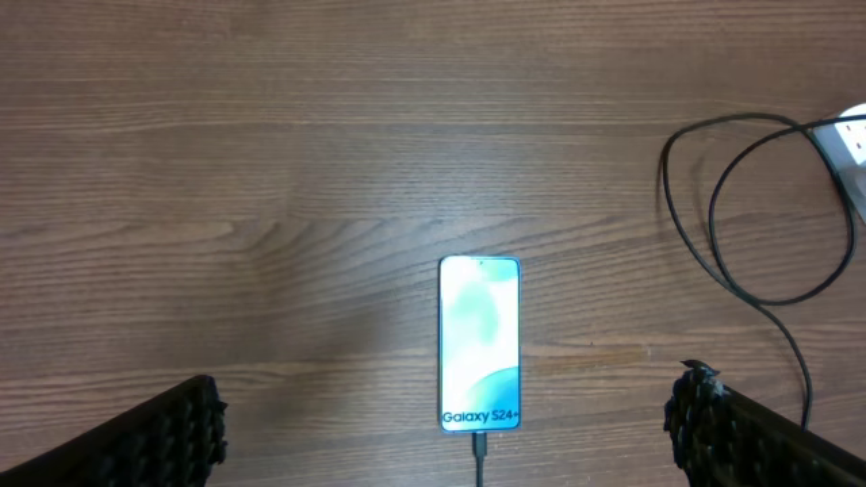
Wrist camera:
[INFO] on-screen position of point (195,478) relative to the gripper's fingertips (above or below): below
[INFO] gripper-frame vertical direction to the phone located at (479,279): down
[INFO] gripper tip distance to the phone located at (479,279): 0.315 metres
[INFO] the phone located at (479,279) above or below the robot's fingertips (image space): above
